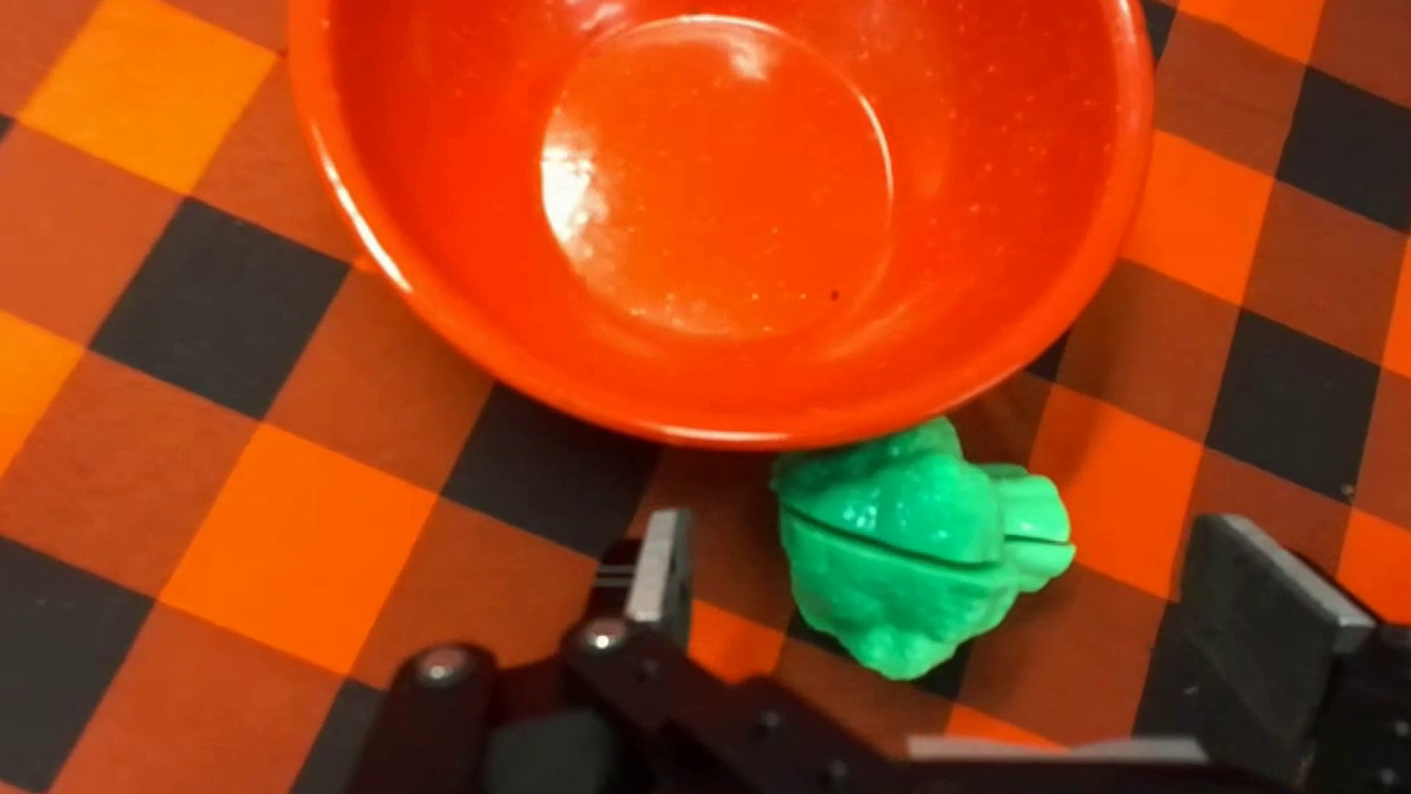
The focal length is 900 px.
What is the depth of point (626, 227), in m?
0.215
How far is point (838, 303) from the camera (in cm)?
21.6
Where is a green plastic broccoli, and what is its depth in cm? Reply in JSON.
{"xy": [924, 535], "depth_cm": 15.7}
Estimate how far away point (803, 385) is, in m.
0.187
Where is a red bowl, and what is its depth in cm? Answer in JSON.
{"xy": [749, 216], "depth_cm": 22.0}
